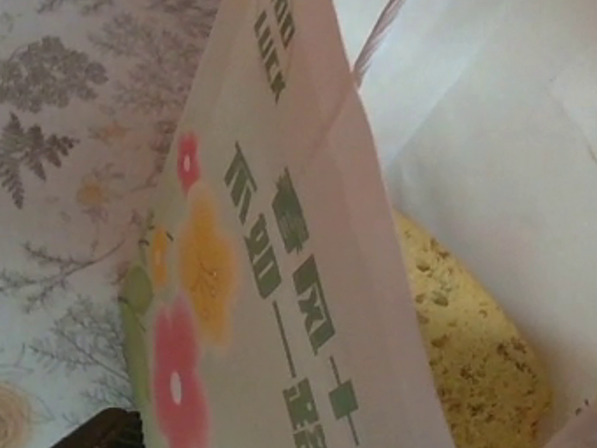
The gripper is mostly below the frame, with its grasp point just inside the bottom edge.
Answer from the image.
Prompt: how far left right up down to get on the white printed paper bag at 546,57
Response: The offset is 6.2 centimetres right and 1.5 centimetres up.

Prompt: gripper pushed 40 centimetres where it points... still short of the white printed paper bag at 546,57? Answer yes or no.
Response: no

